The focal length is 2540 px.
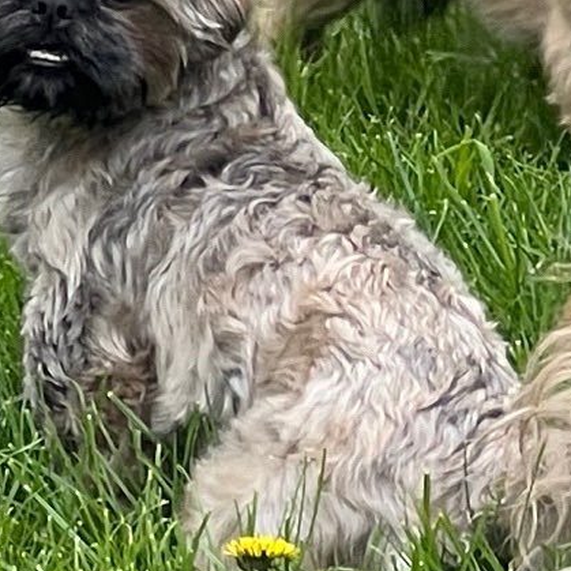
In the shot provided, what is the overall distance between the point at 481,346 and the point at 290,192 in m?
0.38

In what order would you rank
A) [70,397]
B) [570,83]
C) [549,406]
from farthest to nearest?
1. [570,83]
2. [70,397]
3. [549,406]

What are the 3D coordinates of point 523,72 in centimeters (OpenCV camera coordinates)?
(48, -42, 506)

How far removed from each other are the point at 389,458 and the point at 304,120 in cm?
114

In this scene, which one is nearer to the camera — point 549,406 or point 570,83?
point 549,406

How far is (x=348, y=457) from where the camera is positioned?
3.16 meters

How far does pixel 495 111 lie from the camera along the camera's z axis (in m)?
4.76

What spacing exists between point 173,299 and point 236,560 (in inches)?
18.8

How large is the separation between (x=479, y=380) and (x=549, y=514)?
0.30 metres

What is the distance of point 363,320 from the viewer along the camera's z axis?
3.27 meters

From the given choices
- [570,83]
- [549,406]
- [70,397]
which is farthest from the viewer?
[570,83]

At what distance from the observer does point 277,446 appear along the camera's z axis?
3236 millimetres

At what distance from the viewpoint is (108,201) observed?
357cm

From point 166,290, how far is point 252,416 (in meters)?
0.27

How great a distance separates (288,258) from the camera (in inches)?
134

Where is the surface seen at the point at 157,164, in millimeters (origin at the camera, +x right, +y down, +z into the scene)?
(-179, -169, 3553)

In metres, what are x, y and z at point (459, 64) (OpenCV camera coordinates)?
(0.35, -0.44, 5.05)

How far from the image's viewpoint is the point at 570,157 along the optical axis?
182 inches

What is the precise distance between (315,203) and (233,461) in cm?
41

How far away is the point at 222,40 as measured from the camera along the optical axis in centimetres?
350

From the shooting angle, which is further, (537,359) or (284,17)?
(284,17)

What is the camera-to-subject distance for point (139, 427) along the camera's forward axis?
3.47m

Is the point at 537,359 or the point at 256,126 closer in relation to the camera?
the point at 537,359
